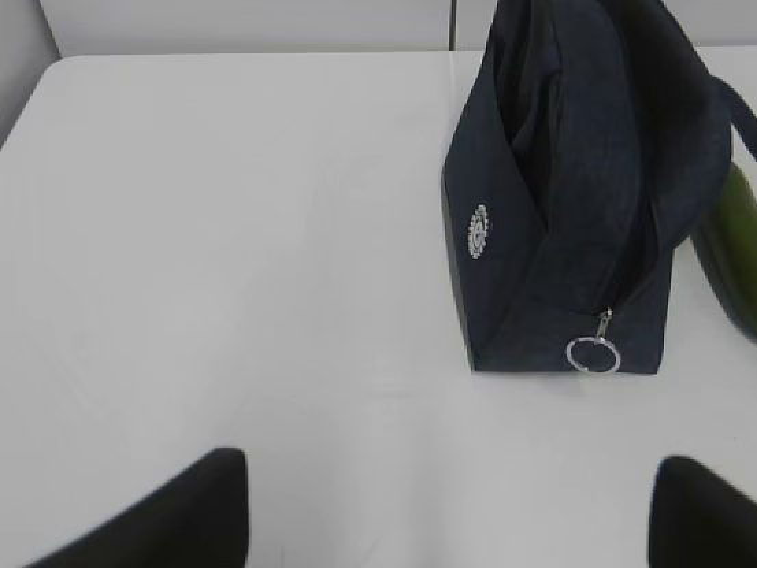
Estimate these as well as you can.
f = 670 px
**From the camera's view, which side of the cucumber, left or right, is nearer to the gripper?
[A] right
[B] left**
[B] left

**If this photo were mirrored left to right, would the cucumber end up on the left half?
[A] yes
[B] no**
[A] yes

**Which vertical line of a 3x3 composition grid lies closer to the lunch bag at (x=589, y=178): right or left?
[A] right
[B] left**
[A] right

**Suppose a robot must pull the lunch bag at (x=589, y=178), not push it, so it ends up further off-centre in the image. Which side of the lunch bag at (x=589, y=178) should the gripper hold, right or left?
[A] left
[B] right**
[B] right

